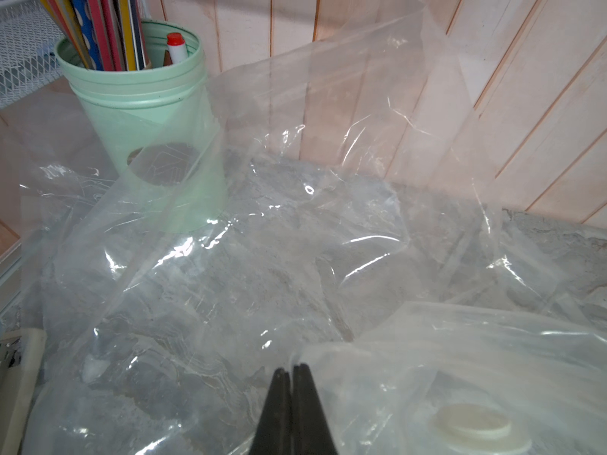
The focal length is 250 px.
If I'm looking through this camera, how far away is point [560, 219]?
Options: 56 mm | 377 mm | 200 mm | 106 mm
377 mm
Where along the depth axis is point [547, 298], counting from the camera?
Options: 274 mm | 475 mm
274 mm
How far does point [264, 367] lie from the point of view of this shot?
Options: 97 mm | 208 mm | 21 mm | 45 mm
208 mm
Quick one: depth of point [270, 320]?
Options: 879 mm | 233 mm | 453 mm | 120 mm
233 mm
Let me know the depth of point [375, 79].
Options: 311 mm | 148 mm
311 mm
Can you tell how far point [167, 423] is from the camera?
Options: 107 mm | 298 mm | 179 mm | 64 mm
179 mm
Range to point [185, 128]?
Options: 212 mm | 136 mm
212 mm
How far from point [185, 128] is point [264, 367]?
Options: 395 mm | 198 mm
198 mm
